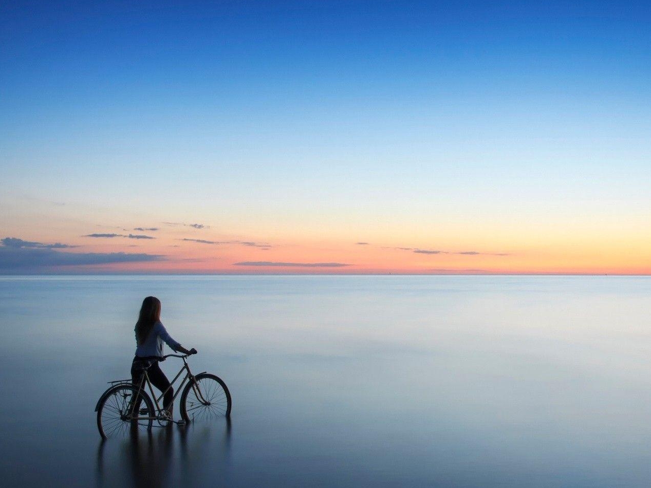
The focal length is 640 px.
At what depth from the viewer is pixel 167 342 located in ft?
31.0

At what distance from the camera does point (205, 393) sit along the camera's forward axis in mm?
12099

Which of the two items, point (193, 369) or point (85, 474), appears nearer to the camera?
point (85, 474)

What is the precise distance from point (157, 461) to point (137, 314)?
33.5 meters

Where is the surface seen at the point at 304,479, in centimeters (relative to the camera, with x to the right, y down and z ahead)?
(-25, 290, 775)

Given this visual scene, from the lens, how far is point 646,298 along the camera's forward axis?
6683 centimetres

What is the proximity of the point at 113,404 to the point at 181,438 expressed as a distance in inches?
95.9

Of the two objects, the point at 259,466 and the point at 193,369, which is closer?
the point at 259,466

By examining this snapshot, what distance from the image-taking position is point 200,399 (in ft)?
34.4

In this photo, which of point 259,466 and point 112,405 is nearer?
point 259,466

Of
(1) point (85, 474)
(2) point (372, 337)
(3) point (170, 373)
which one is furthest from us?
(2) point (372, 337)

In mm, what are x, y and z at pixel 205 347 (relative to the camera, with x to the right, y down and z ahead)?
(-4181, 3642, 22177)

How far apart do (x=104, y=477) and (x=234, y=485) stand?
1.63 m

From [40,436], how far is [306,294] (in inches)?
2721

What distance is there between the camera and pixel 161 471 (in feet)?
26.0

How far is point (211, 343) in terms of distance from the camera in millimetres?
23473

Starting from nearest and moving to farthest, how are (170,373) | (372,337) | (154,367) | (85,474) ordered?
(85,474) < (154,367) < (170,373) < (372,337)

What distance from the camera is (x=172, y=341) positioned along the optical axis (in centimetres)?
944

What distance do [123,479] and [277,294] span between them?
68.6 m

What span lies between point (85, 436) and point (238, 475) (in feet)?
10.8

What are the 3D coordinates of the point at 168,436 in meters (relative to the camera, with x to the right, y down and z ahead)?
(-2.39, 2.94, 9.62)

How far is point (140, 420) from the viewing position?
32.7 ft

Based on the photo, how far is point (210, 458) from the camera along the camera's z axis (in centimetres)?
852
